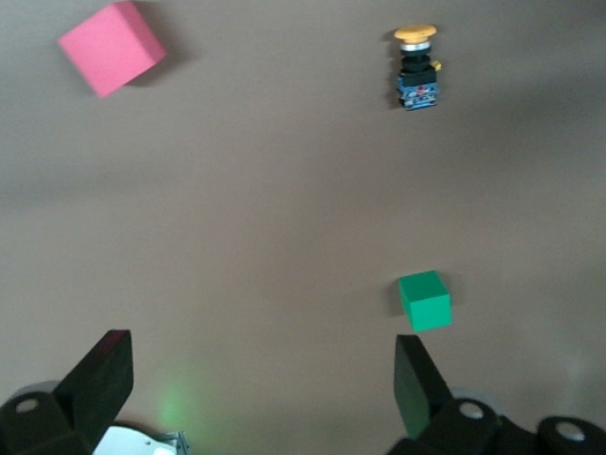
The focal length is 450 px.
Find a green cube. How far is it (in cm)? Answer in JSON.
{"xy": [425, 297], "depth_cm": 53.9}
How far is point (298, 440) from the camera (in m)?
0.706
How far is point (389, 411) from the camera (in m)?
0.691
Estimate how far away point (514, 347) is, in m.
0.649
